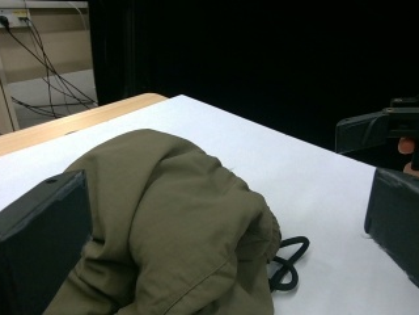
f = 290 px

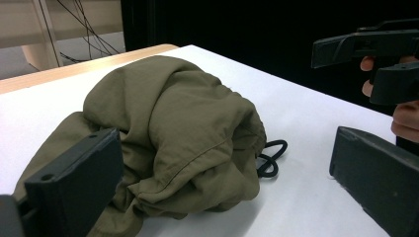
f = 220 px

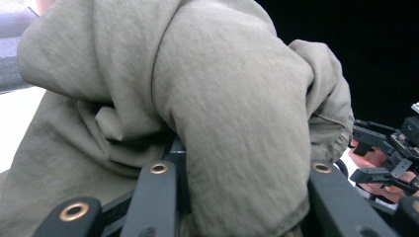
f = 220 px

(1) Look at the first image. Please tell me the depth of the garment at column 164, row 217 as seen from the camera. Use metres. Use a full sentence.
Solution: Measured from the camera, the garment at column 164, row 217 is 0.2 m away.
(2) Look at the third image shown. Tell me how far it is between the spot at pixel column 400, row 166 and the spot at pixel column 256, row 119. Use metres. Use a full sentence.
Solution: Between the spot at pixel column 400, row 166 and the spot at pixel column 256, row 119, the distance is 0.3 m.
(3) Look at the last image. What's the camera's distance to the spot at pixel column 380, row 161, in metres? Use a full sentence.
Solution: The distance from the camera to the spot at pixel column 380, row 161 is 0.3 m.
